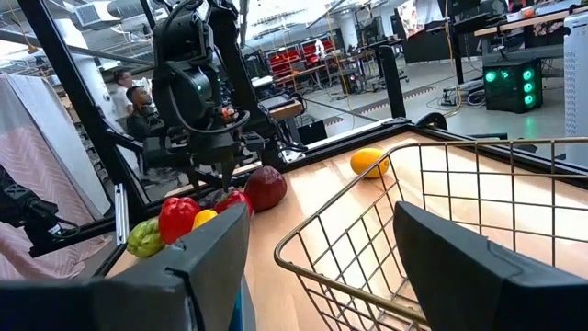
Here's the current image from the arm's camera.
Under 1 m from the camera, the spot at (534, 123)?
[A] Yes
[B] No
[B] No
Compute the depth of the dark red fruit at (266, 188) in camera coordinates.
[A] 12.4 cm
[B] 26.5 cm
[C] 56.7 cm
[C] 56.7 cm
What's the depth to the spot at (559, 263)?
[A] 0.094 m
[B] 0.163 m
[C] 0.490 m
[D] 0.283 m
[D] 0.283 m
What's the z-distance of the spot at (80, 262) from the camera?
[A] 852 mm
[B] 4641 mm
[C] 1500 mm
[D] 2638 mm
[D] 2638 mm
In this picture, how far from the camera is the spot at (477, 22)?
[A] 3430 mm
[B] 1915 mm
[A] 3430 mm
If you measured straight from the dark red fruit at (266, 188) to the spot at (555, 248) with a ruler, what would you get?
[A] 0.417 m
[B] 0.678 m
[A] 0.417 m
